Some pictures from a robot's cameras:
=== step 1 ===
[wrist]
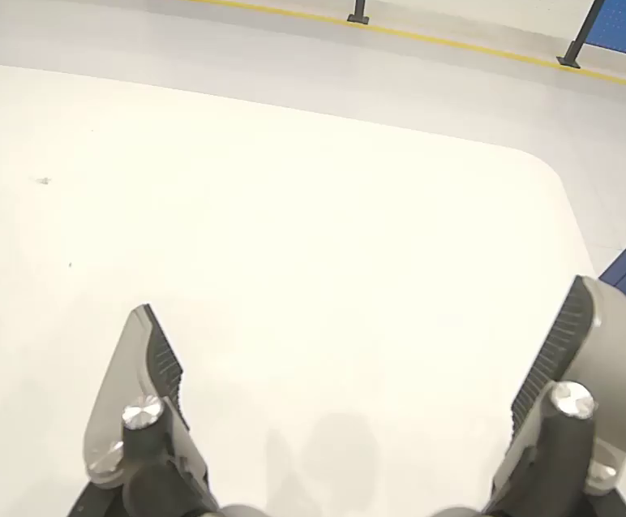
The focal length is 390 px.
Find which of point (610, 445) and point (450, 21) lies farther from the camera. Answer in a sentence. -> Point (450, 21) is further.
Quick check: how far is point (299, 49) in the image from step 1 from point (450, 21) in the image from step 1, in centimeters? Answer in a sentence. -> I'd say 109.2 cm.
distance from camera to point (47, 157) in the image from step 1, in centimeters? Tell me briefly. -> 36.8 cm from the camera.
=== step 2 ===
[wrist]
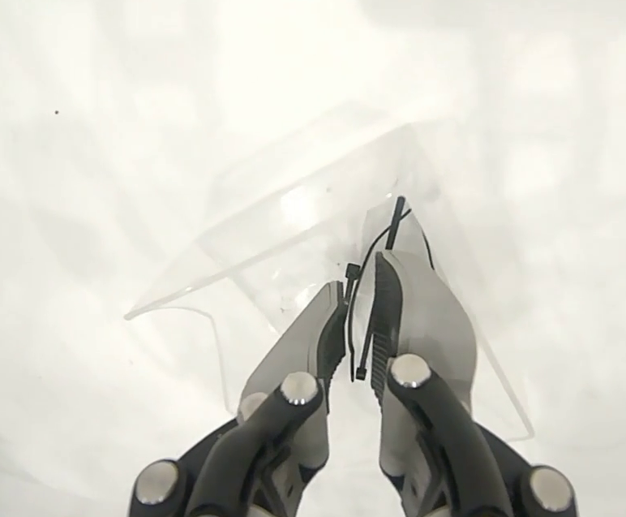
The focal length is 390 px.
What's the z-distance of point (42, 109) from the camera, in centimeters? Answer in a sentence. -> Its depth is about 13.3 cm.
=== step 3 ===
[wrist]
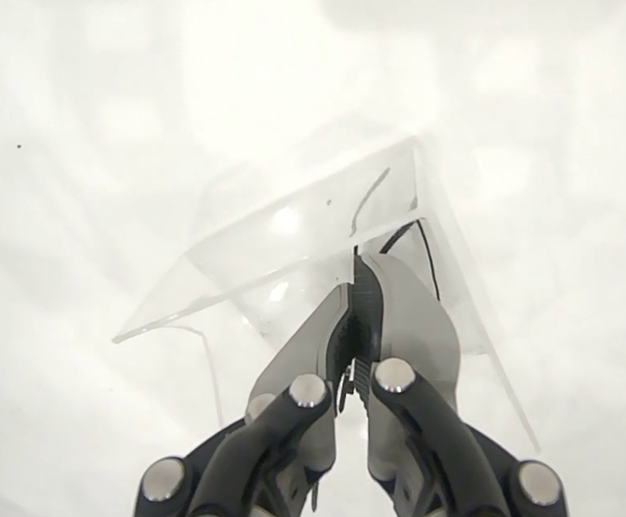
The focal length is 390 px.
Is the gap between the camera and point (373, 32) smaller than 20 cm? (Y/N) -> Y
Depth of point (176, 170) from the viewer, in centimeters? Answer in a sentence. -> Point (176, 170) sits about 12.2 cm away.
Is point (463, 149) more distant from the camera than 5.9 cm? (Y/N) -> Y
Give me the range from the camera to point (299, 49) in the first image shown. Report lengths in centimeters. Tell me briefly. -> About 228.6 cm from the camera.
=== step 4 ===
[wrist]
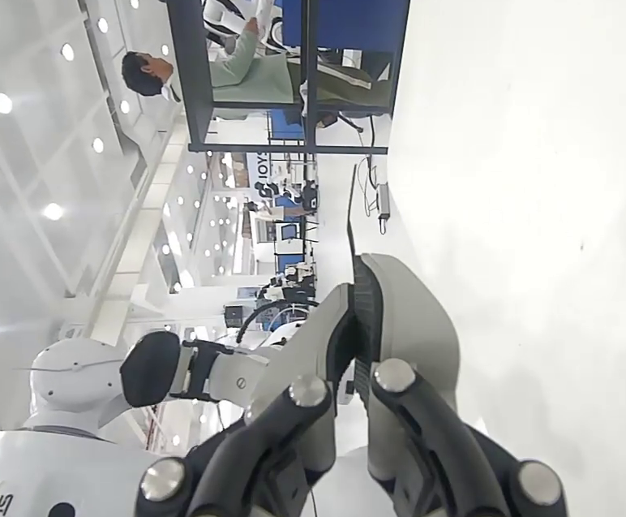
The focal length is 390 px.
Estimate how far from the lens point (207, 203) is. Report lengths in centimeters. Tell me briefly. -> Estimated at 656.9 cm.
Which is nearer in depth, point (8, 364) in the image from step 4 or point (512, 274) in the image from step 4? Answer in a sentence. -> The nearer one is point (512, 274) in the image from step 4.
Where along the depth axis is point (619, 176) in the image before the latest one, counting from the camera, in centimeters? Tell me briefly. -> 9.8 cm or so.
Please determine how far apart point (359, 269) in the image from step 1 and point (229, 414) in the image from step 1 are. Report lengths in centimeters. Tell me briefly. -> About 13.9 cm.
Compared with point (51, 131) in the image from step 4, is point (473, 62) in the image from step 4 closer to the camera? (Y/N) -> Y
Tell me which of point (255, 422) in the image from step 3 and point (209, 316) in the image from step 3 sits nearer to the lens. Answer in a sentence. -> Point (255, 422) in the image from step 3 is closest.
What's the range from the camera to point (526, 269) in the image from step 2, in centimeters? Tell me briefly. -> 12.2 cm, roughly.
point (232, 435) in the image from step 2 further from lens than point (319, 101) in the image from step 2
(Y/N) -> N
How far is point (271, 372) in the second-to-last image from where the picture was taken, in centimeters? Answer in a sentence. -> That's 9.9 cm.
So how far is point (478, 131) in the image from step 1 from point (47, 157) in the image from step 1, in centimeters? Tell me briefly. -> About 185.8 cm, straight-line.
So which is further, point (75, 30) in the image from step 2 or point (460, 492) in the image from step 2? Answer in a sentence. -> Point (75, 30) in the image from step 2 is the more distant one.
